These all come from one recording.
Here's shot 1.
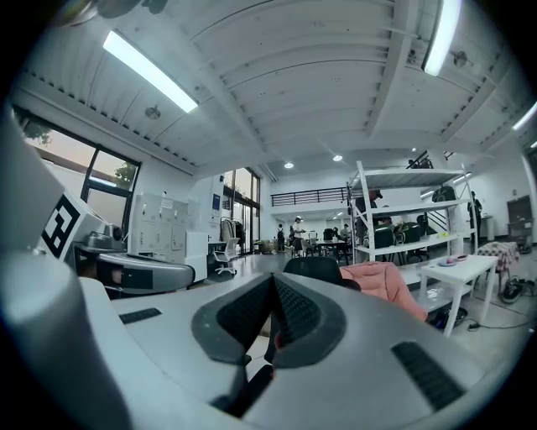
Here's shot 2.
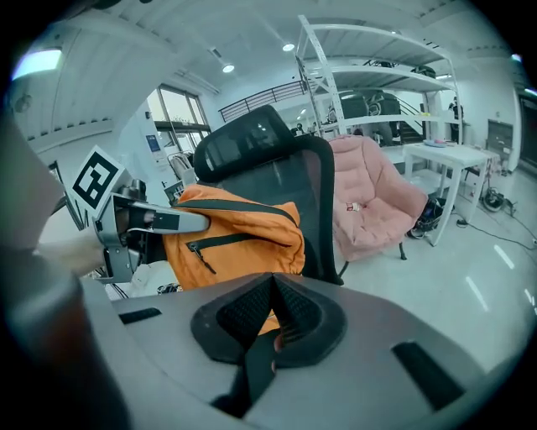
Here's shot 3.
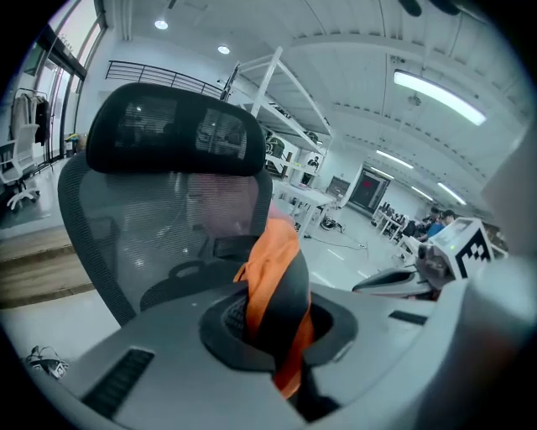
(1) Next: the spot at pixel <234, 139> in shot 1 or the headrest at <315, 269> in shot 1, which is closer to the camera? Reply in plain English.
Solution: The spot at pixel <234, 139> in shot 1 and the headrest at <315, 269> in shot 1 differ in depth, and the closer of them is the headrest at <315, 269> in shot 1.
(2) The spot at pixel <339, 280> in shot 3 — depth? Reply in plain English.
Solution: From the lens, the spot at pixel <339, 280> in shot 3 is about 4.9 feet away.
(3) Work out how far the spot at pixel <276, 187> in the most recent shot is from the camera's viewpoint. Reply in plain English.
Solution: The depth of the spot at pixel <276, 187> in the most recent shot is 5.1 feet.
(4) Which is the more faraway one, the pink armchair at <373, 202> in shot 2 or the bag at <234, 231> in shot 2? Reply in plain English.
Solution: Between the pink armchair at <373, 202> in shot 2 and the bag at <234, 231> in shot 2, the one lying at greater depth is the pink armchair.
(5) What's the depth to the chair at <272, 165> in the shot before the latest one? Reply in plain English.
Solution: Relative to the camera, the chair at <272, 165> in the shot before the latest one sits at a depth of 1.3 feet.
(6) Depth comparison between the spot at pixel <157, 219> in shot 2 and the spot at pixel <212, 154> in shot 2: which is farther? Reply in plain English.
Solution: Seen from the camera, of the spot at pixel <157, 219> in shot 2 and the spot at pixel <212, 154> in shot 2 the further one is the spot at pixel <212, 154> in shot 2.
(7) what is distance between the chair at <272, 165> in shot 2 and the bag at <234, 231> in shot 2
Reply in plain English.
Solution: In the real scene, the chair at <272, 165> in shot 2 and the bag at <234, 231> in shot 2 are separated by 0.9 feet, point to point.
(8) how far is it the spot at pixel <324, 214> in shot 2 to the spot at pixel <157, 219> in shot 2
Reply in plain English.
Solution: Measured in 3D, the distance from the spot at pixel <324, 214> in shot 2 to the spot at pixel <157, 219> in shot 2 is 1.3 feet.
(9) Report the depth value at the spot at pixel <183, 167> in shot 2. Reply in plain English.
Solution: The camera's distance to the spot at pixel <183, 167> in shot 2 comes out to 9.2 feet.
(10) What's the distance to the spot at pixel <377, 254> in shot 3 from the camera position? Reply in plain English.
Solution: The z-distance from the camera to the spot at pixel <377, 254> in shot 3 is 8.2 feet.
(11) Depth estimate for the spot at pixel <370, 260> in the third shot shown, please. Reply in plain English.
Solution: The depth of the spot at pixel <370, 260> in the third shot shown is 7.0 feet.
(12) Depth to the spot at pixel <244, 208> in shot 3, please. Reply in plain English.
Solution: From where the picture was taken, the spot at pixel <244, 208> in shot 3 is about 1.2 feet away.
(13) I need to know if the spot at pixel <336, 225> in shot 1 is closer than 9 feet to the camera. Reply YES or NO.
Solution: NO
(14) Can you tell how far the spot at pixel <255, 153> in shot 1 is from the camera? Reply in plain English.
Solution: The spot at pixel <255, 153> in shot 1 sits 7.8 feet from the camera.
